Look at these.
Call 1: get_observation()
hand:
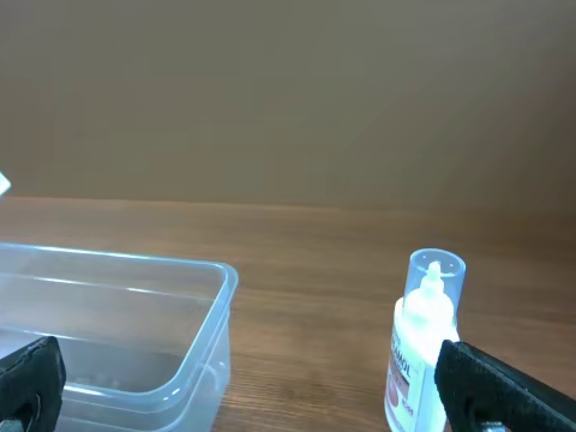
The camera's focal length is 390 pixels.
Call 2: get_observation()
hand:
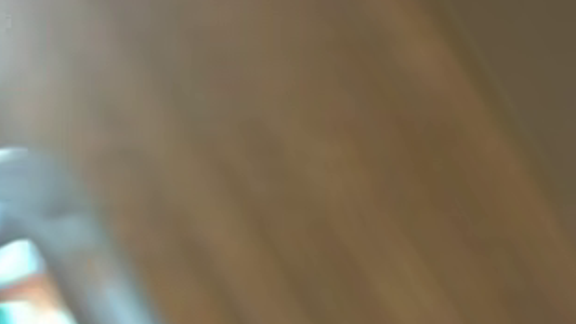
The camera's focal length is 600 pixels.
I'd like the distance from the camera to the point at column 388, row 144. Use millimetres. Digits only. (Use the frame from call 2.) 426
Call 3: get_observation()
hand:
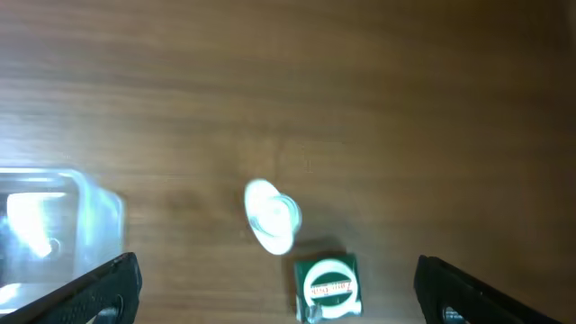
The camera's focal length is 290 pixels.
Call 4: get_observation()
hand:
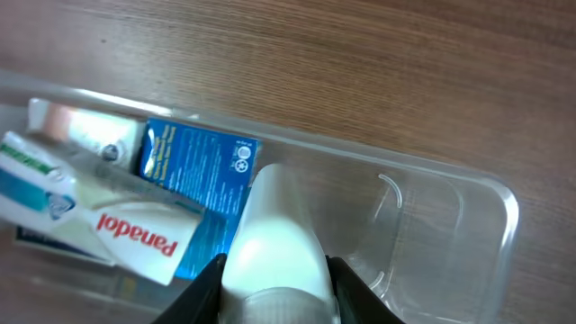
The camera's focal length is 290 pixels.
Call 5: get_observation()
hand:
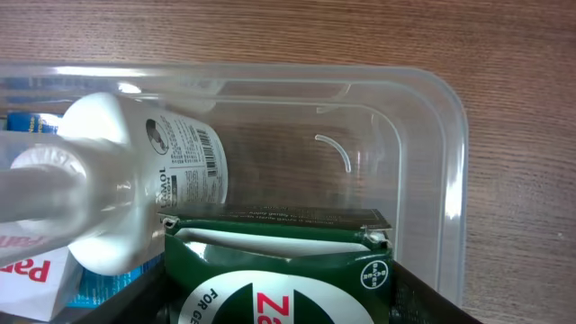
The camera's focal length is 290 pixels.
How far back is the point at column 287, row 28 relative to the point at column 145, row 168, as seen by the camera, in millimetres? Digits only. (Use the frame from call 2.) 97
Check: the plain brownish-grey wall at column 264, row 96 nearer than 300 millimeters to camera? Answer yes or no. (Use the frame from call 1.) no
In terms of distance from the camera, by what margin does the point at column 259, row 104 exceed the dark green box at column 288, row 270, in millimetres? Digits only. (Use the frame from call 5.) 120
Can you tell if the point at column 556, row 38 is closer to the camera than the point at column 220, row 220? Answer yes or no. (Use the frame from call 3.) no
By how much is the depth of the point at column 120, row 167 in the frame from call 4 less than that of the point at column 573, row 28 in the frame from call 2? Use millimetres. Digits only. 208
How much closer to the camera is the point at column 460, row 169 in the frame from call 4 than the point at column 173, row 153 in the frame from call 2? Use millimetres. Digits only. 111
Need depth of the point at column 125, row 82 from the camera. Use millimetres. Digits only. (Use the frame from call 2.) 343
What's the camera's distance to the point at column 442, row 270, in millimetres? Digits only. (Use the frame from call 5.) 185
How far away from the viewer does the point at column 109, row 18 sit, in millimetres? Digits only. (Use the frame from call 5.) 195
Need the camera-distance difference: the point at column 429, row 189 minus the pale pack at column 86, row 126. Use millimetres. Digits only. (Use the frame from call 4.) 35
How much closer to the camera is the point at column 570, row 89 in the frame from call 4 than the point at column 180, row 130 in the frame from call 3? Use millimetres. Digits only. 110
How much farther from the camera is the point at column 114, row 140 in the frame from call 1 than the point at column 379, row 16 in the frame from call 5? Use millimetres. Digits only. 442
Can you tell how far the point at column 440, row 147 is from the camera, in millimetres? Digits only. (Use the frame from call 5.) 183
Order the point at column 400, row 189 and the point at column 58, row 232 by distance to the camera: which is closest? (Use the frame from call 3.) point at column 58, row 232
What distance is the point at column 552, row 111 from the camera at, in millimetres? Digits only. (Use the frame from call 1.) 537
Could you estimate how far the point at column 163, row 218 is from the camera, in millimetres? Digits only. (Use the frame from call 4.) 175
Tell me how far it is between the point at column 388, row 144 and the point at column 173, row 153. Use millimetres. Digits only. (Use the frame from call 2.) 158
